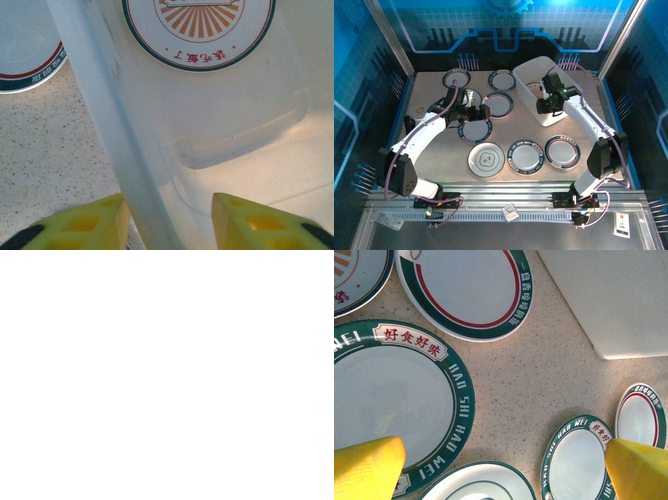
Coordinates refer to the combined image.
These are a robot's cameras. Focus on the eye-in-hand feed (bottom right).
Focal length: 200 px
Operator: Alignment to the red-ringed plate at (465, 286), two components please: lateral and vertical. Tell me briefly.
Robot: Translate 5cm left and 6cm up.
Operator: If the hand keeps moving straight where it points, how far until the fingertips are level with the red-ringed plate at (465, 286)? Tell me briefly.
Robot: 22cm in the pointing direction.
